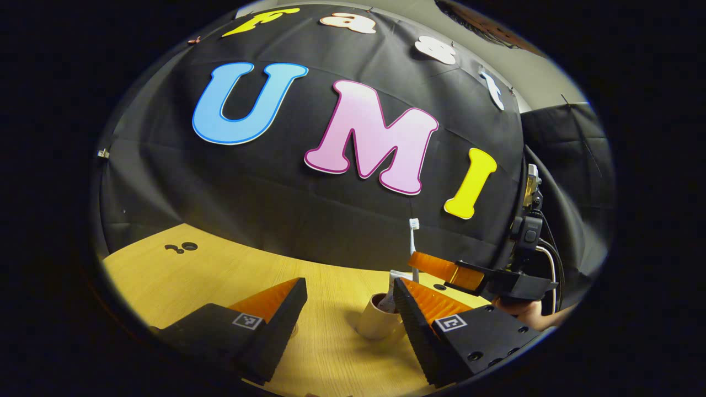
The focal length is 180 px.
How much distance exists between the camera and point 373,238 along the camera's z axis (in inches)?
21.48

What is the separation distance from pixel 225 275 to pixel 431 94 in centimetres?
85.7

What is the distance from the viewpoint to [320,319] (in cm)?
28.6

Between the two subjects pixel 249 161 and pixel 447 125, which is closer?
pixel 249 161

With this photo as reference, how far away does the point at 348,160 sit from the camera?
45.5cm

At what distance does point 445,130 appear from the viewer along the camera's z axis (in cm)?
49.2

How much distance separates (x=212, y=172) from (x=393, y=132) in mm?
543

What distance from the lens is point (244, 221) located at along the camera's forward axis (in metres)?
0.455

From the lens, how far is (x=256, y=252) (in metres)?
0.490

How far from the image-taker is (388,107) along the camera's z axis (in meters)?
0.441

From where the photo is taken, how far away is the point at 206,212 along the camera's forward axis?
41.4cm

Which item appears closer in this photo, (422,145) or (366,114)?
(366,114)

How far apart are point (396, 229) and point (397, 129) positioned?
35.1 centimetres

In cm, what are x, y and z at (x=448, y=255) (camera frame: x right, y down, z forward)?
(39.1, 24.3, 61.9)

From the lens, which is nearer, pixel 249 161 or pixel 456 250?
pixel 249 161

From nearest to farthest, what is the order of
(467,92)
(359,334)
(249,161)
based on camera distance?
(359,334) → (249,161) → (467,92)

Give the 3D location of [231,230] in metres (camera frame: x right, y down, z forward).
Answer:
(-0.381, 0.098, 0.457)

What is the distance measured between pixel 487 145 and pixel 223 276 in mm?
1001

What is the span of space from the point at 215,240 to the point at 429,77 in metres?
0.970

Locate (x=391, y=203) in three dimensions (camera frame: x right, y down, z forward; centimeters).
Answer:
(11.6, 0.4, 51.9)

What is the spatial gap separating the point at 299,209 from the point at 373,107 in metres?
0.387

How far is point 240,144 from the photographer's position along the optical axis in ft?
1.232

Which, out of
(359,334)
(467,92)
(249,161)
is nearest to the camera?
(359,334)
